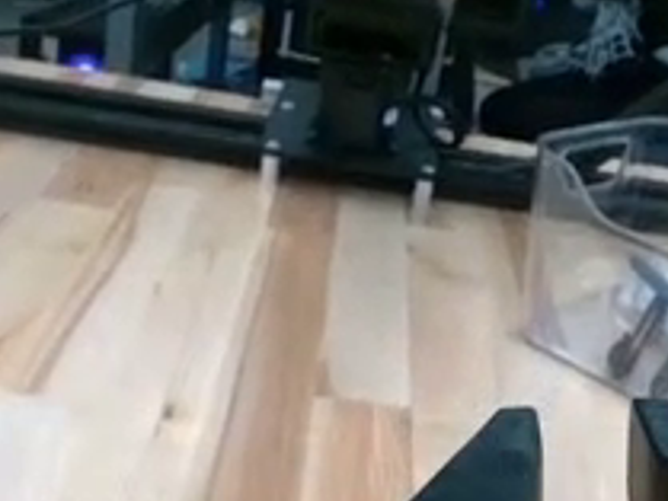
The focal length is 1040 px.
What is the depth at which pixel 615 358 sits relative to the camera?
20.49 inches

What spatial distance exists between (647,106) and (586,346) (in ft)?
0.79

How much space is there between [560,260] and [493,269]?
10.2 centimetres

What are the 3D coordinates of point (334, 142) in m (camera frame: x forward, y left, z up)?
(0.749, -0.002, 0.077)

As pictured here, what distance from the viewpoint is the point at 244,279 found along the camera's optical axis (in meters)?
0.58

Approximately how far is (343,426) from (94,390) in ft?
0.35

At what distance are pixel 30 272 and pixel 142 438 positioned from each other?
0.512ft

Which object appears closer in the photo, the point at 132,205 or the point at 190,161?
the point at 132,205

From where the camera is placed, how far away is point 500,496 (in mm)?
79

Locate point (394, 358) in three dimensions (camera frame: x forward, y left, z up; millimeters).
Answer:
(515, -31, -54)

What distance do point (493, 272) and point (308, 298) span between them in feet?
0.43

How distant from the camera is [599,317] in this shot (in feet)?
1.72

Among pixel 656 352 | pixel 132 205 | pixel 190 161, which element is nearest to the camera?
pixel 656 352

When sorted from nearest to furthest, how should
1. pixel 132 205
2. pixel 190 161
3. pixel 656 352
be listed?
pixel 656 352 → pixel 132 205 → pixel 190 161

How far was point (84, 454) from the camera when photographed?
1.346ft

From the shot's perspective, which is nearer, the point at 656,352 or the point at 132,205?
the point at 656,352

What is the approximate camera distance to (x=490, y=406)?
483 millimetres

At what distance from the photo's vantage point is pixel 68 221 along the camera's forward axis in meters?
0.62

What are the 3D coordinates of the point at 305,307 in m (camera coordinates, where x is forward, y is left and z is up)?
(0.556, 0.013, -0.031)

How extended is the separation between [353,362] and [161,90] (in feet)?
1.50

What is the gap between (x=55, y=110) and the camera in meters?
0.76

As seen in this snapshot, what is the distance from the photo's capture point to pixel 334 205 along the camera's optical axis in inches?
27.67
